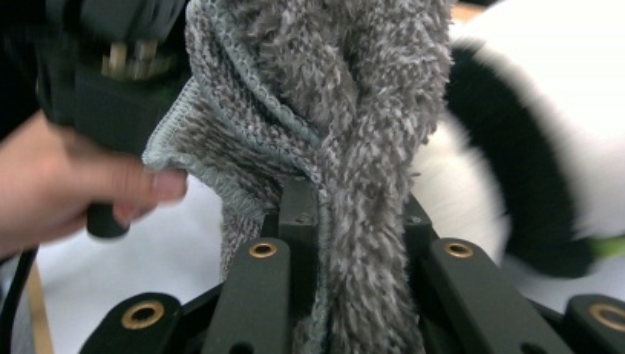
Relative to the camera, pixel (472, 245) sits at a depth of 71 mm.
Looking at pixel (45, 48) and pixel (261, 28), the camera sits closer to pixel (261, 28).
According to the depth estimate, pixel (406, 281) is 72 mm from the camera.
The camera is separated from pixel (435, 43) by 79 mm.
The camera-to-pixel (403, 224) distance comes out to 74 mm.
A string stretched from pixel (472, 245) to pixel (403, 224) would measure 15 mm.
